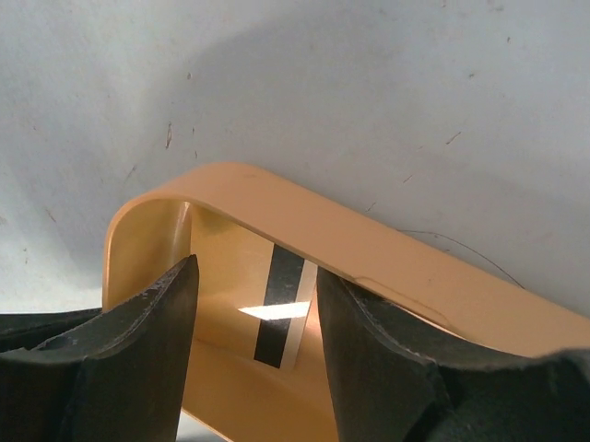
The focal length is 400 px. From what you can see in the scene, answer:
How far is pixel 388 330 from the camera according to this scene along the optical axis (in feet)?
0.276

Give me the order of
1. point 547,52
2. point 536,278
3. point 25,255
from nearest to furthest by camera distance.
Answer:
point 547,52, point 536,278, point 25,255

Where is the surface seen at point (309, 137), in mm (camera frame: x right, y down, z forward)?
(5, -29, 140)

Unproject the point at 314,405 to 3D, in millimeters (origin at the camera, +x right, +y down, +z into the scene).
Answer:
(8, 82, 177)

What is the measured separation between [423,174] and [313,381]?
104 mm

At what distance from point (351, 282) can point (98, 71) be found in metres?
0.135

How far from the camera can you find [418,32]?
0.116 metres

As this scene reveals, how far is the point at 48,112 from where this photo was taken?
0.584 ft

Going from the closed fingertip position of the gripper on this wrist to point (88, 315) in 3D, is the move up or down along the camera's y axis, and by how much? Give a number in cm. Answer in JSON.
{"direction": "down", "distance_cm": 2.6}

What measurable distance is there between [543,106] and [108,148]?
0.164m

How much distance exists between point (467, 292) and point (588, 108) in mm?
58

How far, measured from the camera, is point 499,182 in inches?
4.93

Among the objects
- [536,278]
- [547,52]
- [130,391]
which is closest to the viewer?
[130,391]

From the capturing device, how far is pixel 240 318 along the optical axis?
179 mm

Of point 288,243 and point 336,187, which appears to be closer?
point 288,243

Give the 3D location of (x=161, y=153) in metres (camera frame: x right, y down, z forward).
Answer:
(-0.057, -0.029, 0.165)

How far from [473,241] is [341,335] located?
5.8 cm

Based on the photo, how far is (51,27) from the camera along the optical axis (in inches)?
6.20

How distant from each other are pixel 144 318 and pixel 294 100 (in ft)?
0.286

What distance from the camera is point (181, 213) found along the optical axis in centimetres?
15.9

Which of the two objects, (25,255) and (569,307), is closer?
(569,307)

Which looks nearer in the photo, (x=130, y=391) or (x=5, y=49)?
(x=130, y=391)

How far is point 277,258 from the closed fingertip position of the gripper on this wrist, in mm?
14

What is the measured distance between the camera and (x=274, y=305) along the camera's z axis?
0.171 metres

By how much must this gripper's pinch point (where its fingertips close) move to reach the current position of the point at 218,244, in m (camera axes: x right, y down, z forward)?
(-0.017, -0.007, 0.016)

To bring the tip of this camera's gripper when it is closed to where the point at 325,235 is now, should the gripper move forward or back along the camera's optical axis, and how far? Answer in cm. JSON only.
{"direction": "back", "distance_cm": 3.3}

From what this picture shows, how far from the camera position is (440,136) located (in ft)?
0.412
